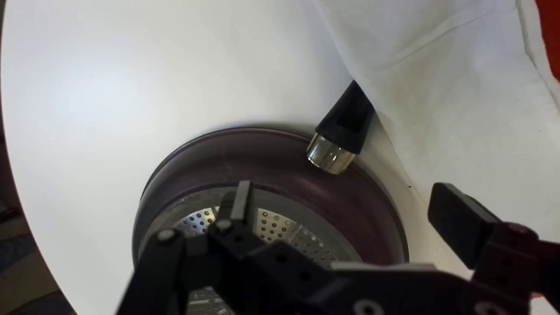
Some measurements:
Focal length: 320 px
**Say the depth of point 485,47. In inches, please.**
10.7in

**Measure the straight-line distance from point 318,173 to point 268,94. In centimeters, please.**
9.7cm

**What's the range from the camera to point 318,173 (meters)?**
0.279m

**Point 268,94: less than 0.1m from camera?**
no

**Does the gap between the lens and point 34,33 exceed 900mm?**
no

